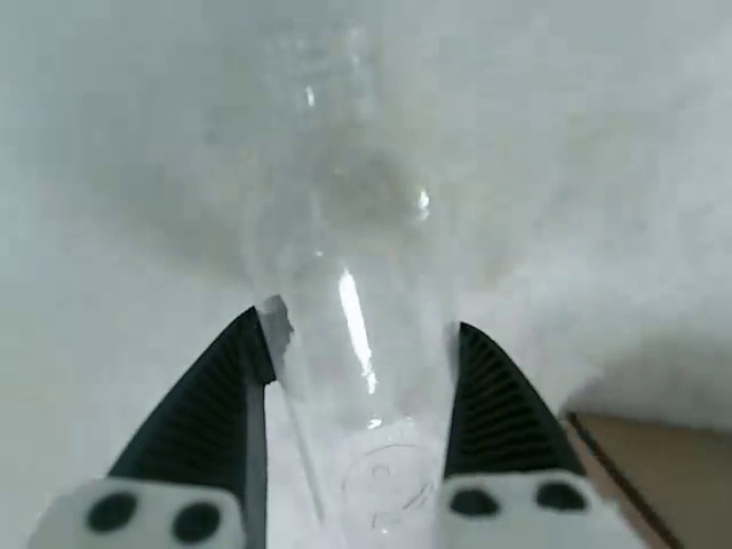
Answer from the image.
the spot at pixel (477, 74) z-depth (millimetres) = 123
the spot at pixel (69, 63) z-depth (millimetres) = 119
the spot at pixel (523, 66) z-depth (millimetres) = 123
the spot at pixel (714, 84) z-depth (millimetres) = 131
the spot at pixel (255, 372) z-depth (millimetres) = 118
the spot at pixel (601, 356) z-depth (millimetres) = 156
